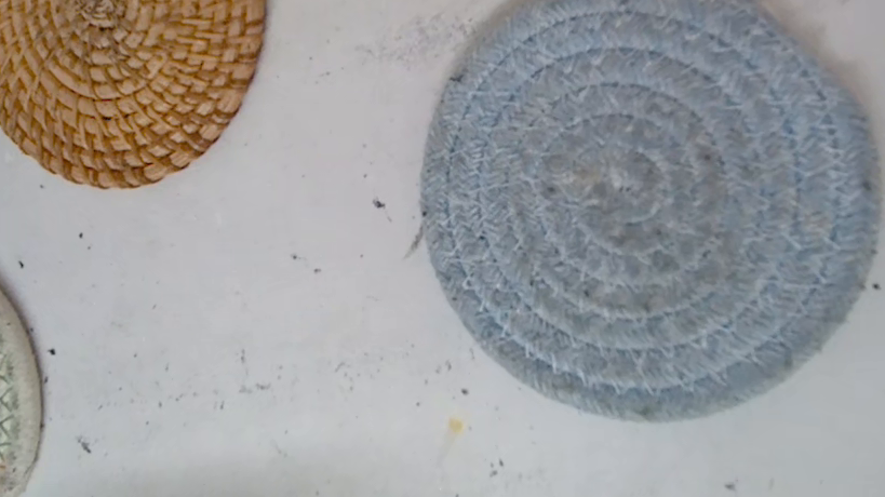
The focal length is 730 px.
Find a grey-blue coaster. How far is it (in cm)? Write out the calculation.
Pixel: (648, 201)
Endpoints: (422, 169), (880, 226)
Span in pixels = √((880 - 422)² + (226 - 169)²) = 462 px
Actual span ≈ 10.9 cm
Depth = focal length · actual span / span in pixels = 730 · 10.9 / 462 = 17.2 cm
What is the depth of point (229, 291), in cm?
22.0
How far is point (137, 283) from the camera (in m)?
0.229
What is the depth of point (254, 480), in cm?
22.3
